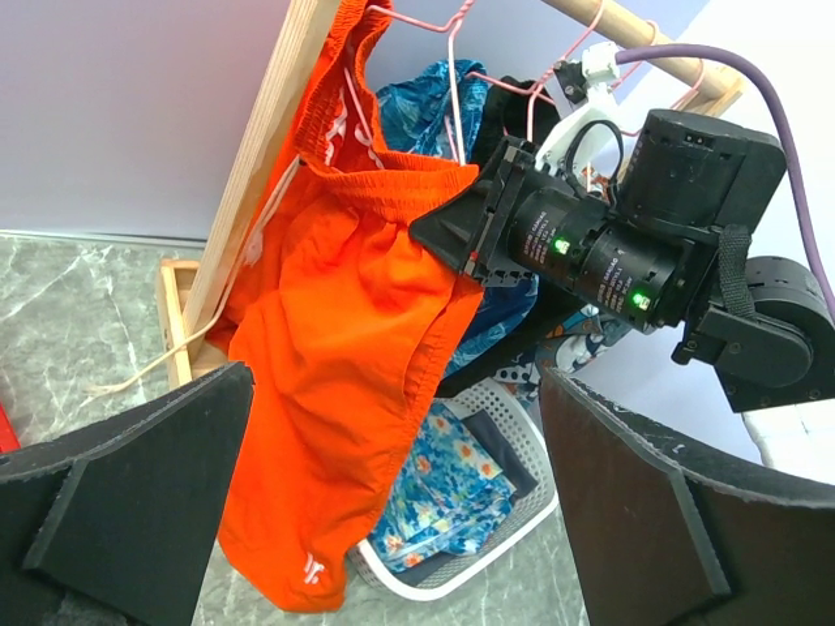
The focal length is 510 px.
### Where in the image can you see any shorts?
(347, 352)

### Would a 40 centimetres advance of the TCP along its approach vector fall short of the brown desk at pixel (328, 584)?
Can't see any brown desk.

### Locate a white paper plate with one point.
No white paper plate visible.

